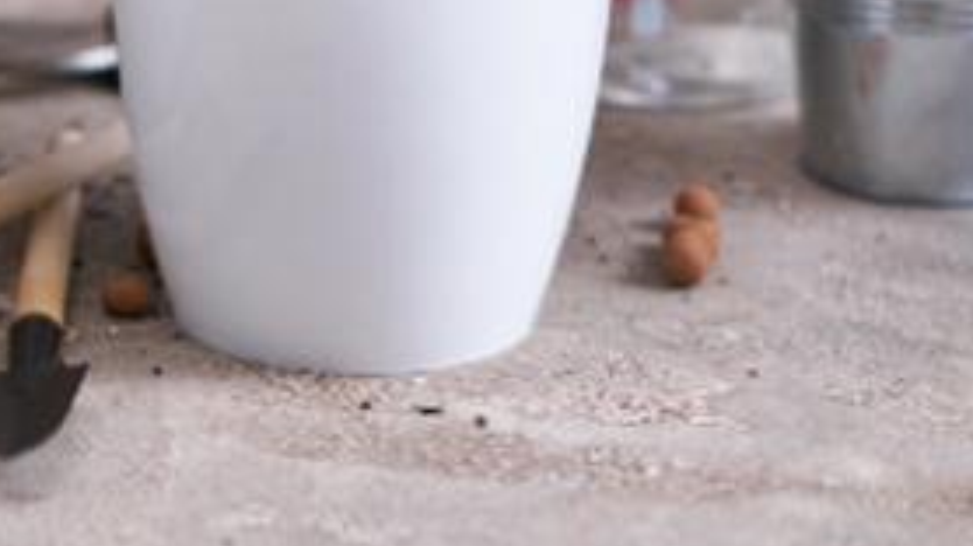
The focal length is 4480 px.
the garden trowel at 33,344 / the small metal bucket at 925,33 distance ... 0.3 metres
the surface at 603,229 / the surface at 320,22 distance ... 0.2 metres
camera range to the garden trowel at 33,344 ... 1.2 metres
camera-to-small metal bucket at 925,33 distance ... 1.4 metres
